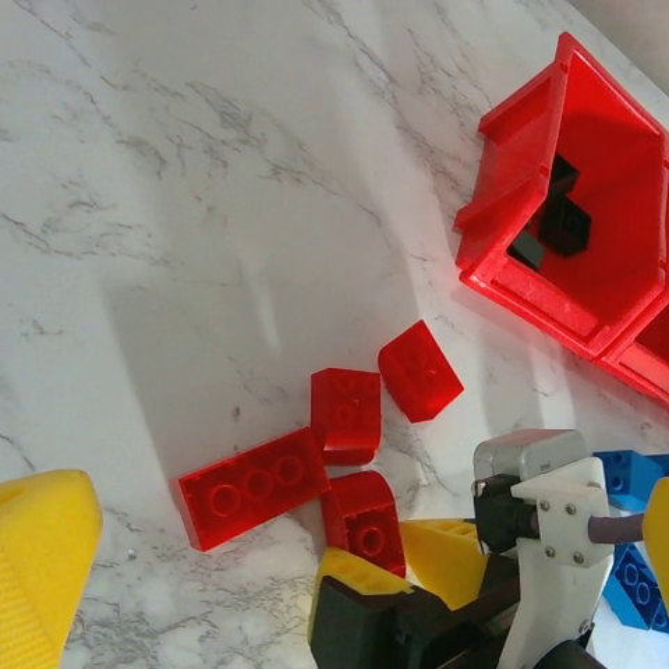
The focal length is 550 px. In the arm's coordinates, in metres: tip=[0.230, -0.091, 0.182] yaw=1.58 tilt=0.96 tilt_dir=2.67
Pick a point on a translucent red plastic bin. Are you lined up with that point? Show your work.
Translucent red plastic bin: pixel (593, 298)
Spot straight below the gripper: (152, 495)
Gap right in the image ≈ 0.278 m
Gap up in the image ≈ 0.137 m
Image right, in the arm's axes = (cos(yaw), sin(yaw)) = (cos(1.58), sin(1.58)) = (-0.009, 1.000)
Image up, in the arm's axes = (-sin(yaw), cos(yaw)) = (-1.000, -0.009)
Move = gap right * image right + gap up * image up = 0.278 * (-0.009, 1.000) + 0.137 * (-1.000, -0.009) = (-0.140, 0.277) m
Goal = tip + move = (0.230, -0.091) + (-0.140, 0.277) = (0.090, 0.186) m
Distance to move = sqrt((-0.140)^2 + 0.277^2) = 0.310 m
Lined up (within 0.02 m)? 0.310 >= 0.02, so no
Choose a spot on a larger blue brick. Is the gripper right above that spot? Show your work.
Larger blue brick: pixel (633, 474)
Spot straight below the gripper: (152, 495)
Gap right in the image ≈ 0.296 m
Gap up in the image ≈ 0.016 m
Image right, in the arm's axes = (cos(yaw), sin(yaw)) = (cos(1.58), sin(1.58)) = (-0.009, 1.000)
Image up, in the arm's axes = (-sin(yaw), cos(yaw)) = (-1.000, -0.009)
Move = gap right * image right + gap up * image up = 0.296 * (-0.009, 1.000) + 0.016 * (-1.000, -0.009) = (-0.019, 0.296) m
Goal = tip + move = (0.230, -0.091) + (-0.019, 0.296) = (0.211, 0.205) m
Distance to move = sqrt((-0.019)^2 + 0.296^2) = 0.297 m
Lined up (within 0.02 m)? 0.297 >= 0.02, so no
